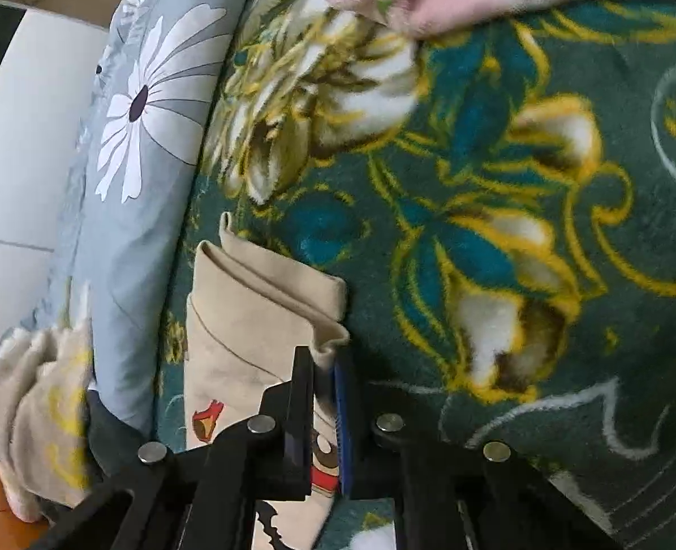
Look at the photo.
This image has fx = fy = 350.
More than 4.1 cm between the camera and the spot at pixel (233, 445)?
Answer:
yes
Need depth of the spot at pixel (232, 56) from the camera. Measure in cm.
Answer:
24.5 cm
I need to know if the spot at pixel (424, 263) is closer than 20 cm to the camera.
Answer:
yes
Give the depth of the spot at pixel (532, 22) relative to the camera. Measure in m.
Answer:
0.092 m
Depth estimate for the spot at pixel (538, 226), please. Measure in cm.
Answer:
9.5 cm
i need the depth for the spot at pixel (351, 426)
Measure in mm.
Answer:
80 mm
